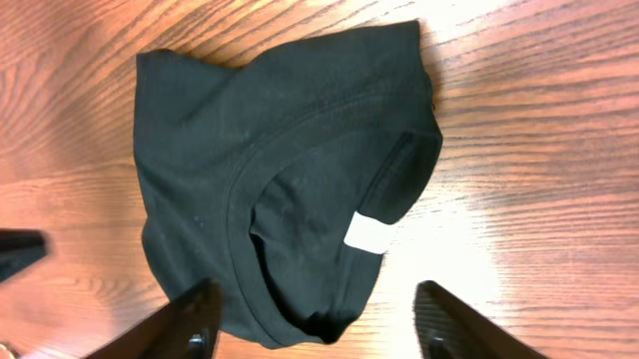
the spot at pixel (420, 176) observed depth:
200 mm
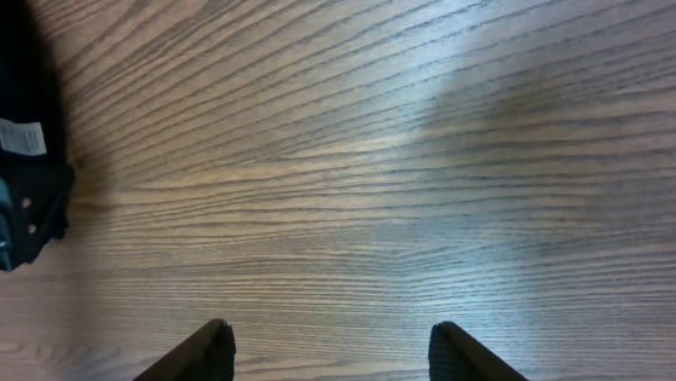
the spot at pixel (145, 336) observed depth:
374 mm
